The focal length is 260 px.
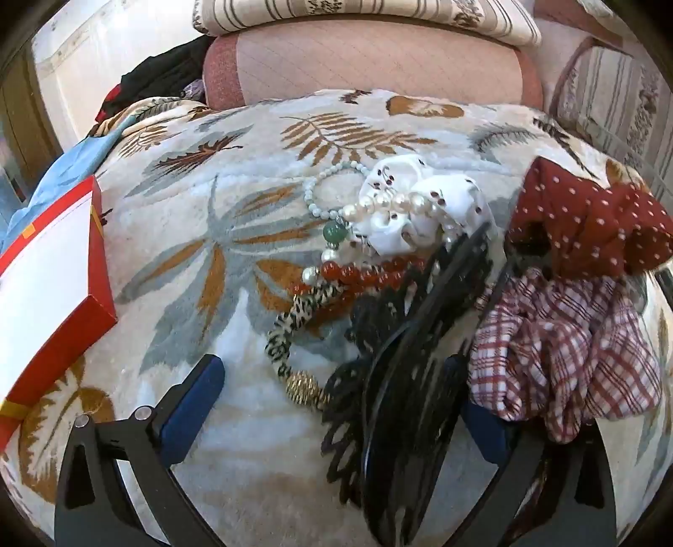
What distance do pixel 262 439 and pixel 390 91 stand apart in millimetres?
502

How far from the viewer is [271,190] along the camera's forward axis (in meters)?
0.18

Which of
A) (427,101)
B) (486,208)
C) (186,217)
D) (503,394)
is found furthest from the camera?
(427,101)

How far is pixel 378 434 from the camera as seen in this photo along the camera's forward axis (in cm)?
6.0

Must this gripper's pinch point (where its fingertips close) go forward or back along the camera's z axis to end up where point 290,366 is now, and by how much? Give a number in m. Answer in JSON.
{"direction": "back", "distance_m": 0.030}

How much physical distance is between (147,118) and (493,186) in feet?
2.08

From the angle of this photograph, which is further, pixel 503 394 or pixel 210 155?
pixel 210 155

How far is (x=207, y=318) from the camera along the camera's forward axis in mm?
118

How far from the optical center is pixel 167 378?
0.10 meters

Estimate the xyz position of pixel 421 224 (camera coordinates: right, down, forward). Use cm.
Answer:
(4.0, -2.7, 11.4)

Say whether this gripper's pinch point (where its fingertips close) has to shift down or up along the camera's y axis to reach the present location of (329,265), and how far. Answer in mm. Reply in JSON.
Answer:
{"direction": "up", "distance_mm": 41}

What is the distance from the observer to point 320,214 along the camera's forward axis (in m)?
0.16

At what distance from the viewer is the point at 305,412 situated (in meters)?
0.09

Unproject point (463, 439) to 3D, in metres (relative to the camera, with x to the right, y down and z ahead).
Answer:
(0.051, 0.062, 0.079)

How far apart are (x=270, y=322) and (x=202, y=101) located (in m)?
0.58

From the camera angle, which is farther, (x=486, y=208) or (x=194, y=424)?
(x=486, y=208)

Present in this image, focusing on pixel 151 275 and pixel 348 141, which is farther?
pixel 348 141

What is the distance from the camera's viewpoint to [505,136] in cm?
25.6

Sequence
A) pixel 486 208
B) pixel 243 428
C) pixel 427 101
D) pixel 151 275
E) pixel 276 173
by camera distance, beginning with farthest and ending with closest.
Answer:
pixel 427 101 → pixel 276 173 → pixel 151 275 → pixel 486 208 → pixel 243 428

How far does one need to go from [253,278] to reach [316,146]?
156 millimetres

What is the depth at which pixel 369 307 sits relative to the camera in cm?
9.4

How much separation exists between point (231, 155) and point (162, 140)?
22.3 cm

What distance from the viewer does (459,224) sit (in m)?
0.11

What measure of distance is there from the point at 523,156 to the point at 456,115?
0.13 m

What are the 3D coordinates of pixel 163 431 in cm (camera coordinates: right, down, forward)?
(-5.1, 4.5, 5.5)

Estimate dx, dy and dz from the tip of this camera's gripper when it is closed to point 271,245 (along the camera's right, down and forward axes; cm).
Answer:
(-3.7, -5.6, 1.6)

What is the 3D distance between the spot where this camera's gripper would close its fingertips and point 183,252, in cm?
11.2
